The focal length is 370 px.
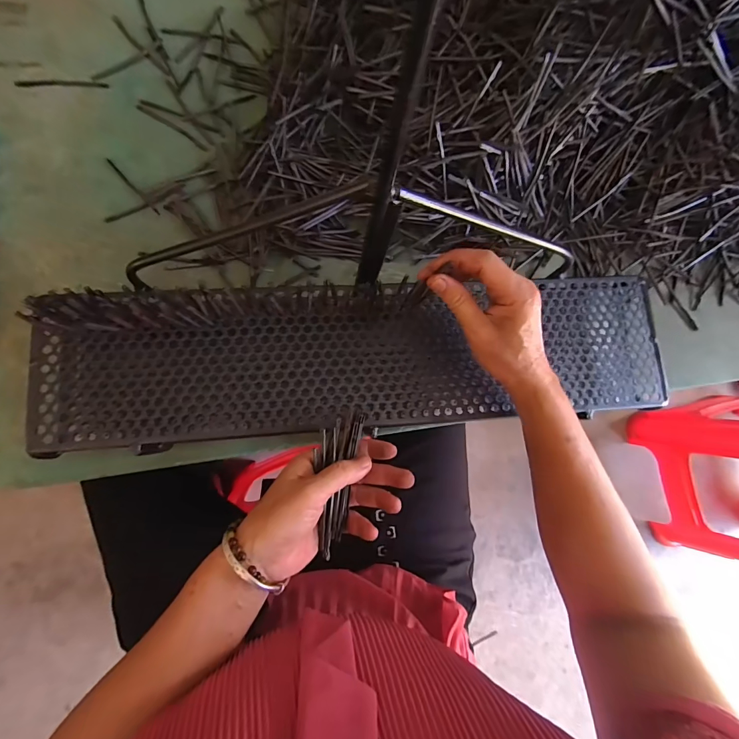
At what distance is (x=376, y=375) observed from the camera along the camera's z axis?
35.7cm

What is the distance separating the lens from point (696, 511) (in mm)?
984

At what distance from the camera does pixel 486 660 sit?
1036mm

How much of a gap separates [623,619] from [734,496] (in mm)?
1339

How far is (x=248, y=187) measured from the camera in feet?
1.45

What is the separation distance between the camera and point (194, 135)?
0.46m

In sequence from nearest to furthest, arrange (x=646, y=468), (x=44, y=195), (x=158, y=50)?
1. (x=44, y=195)
2. (x=158, y=50)
3. (x=646, y=468)

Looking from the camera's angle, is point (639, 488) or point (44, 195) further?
point (639, 488)

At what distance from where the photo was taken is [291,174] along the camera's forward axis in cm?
43.5

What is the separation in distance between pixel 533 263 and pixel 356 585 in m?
0.44

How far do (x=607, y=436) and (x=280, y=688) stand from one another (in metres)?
1.24

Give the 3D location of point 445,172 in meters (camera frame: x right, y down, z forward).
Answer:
(0.087, -0.226, 0.430)

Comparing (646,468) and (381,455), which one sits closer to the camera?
(381,455)

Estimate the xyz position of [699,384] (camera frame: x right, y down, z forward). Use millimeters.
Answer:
(436, 20, 495)

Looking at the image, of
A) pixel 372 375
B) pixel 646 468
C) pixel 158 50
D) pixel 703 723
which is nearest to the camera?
pixel 703 723

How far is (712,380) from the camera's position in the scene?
1.633 ft

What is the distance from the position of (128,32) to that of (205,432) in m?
0.52

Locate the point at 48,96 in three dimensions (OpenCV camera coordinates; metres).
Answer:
(-0.381, -0.324, 0.445)

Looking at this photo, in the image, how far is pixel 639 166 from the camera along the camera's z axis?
1.570 feet

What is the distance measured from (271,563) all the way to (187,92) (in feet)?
1.78

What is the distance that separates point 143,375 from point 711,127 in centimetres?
70.5

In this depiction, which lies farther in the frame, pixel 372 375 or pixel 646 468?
pixel 646 468

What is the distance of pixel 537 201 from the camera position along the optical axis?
0.46 m
